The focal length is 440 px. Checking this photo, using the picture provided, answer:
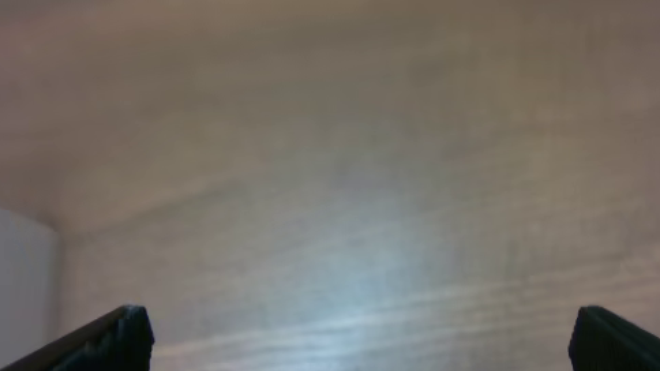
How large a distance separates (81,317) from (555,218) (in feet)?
1.20

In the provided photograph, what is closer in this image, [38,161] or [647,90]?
[647,90]

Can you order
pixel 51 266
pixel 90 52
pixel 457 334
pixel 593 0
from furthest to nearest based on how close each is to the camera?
pixel 90 52
pixel 593 0
pixel 51 266
pixel 457 334

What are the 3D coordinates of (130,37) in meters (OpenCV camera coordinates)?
(-0.200, -0.149, 0.448)

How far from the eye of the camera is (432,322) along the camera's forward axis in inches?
12.33

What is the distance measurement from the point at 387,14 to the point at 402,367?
0.32 m

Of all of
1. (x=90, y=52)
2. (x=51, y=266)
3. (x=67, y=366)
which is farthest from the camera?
(x=90, y=52)

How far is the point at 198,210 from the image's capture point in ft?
1.20

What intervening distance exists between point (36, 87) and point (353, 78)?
0.31 meters

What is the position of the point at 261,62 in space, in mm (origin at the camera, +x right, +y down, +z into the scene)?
(-64, -117, 419)

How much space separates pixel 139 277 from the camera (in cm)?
35.0

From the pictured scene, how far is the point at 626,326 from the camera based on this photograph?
3.04 inches

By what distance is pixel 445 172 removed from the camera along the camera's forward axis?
35.6 cm

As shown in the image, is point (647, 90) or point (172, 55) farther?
point (172, 55)

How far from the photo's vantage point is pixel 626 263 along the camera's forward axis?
1.026 feet

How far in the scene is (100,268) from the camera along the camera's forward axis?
356mm

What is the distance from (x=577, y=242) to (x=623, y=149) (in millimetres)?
93

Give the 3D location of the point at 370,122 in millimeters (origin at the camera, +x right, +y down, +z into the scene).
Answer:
(35, -55, 382)

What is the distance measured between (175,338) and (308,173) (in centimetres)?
15.8

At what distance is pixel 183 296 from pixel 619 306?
0.32 m

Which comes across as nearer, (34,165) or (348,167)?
(348,167)

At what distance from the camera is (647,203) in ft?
1.07

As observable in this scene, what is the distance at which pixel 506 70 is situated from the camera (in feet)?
1.27
